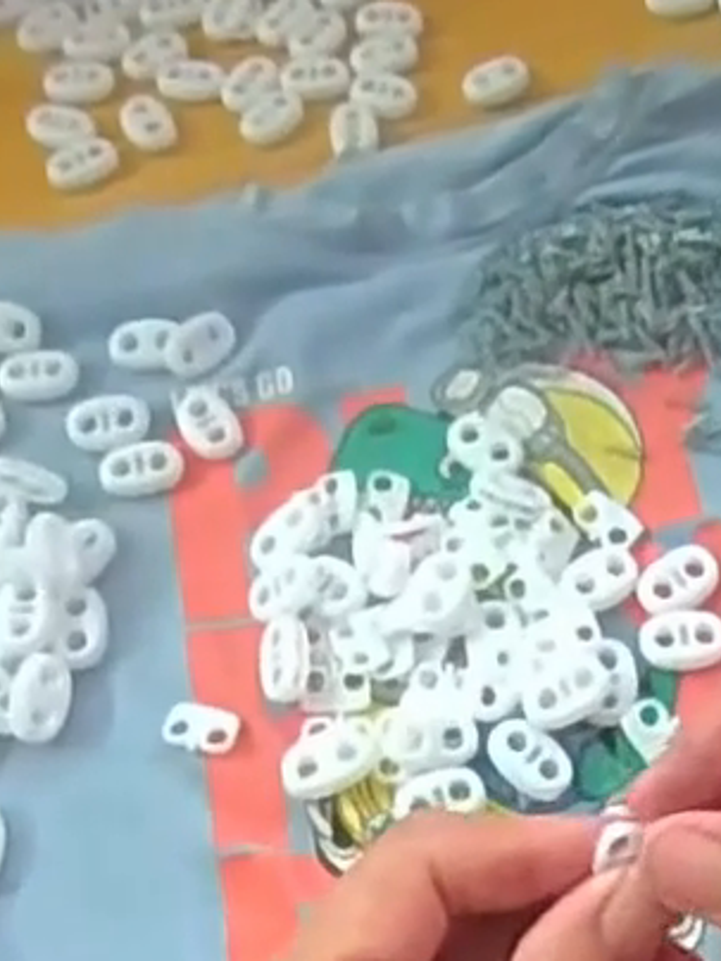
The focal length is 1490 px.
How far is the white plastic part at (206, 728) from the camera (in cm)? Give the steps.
Endpoints: (164, 719), (238, 738)
Actual span: about 1.9 cm
Span in the image = sqrt((238 - 164)^2 + (738 - 719)^2) = 76 px
Distance from the camera = focal length * actual span / span in the image = 1490 * 1.9 / 76 = 37.2 cm
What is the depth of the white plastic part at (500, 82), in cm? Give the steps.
Endpoints: (461, 81), (530, 81)
Actual span: about 2.3 cm
Span in the image = 530 - 461 = 69 px
Distance from the camera = focal length * actual span / span in the image = 1490 * 2.3 / 69 = 49.7 cm
